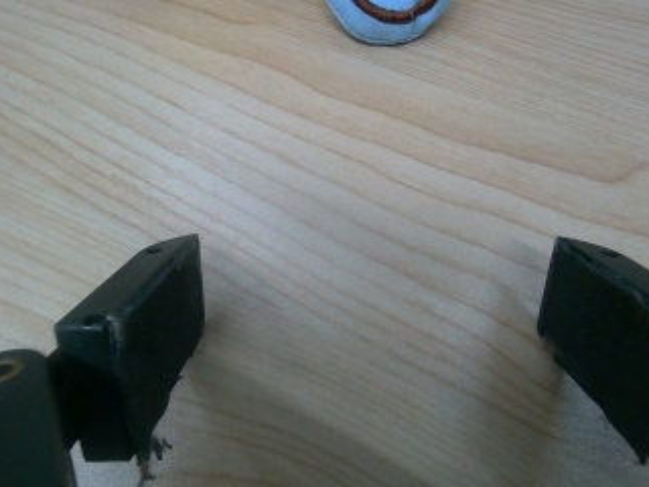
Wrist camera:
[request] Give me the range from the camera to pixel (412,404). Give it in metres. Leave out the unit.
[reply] 0.095
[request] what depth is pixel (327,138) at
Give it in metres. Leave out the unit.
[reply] 0.129
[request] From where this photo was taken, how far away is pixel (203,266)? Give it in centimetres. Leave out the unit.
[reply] 11.0
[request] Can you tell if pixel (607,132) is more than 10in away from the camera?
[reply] no
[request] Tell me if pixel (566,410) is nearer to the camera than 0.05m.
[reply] no
